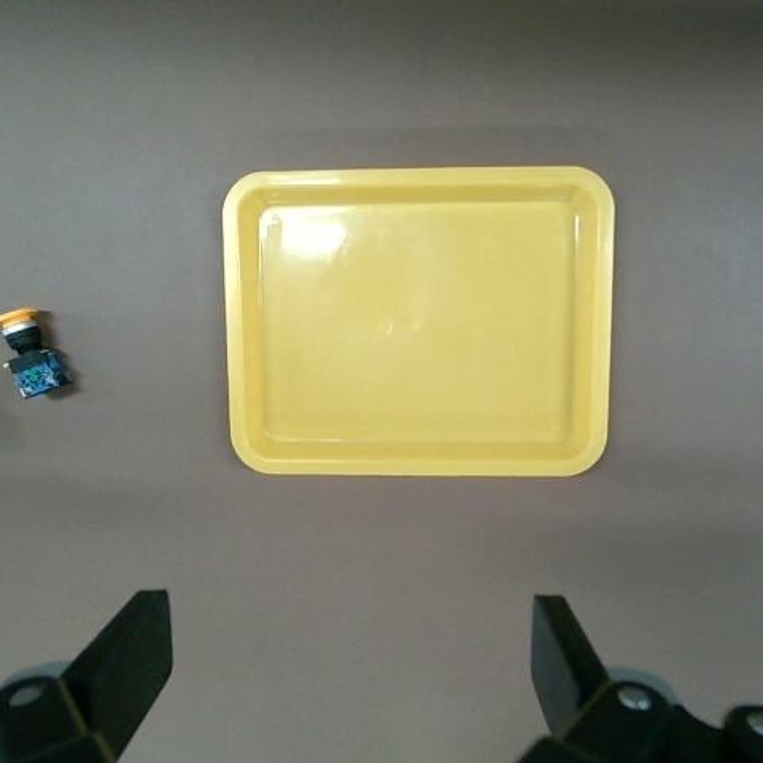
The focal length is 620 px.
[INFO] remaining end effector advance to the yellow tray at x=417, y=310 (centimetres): 41
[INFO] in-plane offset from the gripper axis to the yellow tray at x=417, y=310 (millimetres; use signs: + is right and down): [32, -80]
